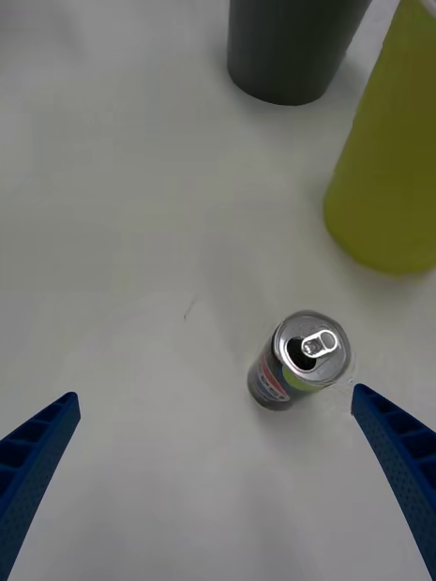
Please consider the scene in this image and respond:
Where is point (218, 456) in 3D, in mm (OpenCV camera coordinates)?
(0, 135, 296)

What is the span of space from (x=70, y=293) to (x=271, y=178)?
26.6cm

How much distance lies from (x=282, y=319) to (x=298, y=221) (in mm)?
125

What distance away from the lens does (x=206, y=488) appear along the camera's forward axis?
284 millimetres

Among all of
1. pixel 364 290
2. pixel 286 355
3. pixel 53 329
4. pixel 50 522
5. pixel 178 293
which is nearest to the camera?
pixel 286 355

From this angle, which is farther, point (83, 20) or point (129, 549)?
point (83, 20)

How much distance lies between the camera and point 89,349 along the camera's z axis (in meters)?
0.321

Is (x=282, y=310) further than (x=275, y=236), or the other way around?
(x=275, y=236)

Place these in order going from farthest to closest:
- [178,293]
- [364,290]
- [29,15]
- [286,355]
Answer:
[29,15] → [364,290] → [178,293] → [286,355]

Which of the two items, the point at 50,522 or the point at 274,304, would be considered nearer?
the point at 50,522

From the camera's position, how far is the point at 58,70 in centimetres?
48.2

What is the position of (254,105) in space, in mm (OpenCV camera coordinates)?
(50, -254, 505)

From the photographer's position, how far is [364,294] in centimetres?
38.7

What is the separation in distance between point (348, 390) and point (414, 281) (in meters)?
0.152

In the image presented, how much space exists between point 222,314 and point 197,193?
0.496ft

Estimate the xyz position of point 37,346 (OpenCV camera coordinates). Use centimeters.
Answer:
(-15.6, 4.8, 31.6)

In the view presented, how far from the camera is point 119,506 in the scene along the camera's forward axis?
0.886 ft

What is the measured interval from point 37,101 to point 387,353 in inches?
19.59

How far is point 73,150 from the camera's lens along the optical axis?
423 mm

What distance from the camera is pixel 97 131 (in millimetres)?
442

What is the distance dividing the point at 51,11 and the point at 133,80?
0.611 ft

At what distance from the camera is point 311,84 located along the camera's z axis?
0.491m

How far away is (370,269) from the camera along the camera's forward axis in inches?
15.82
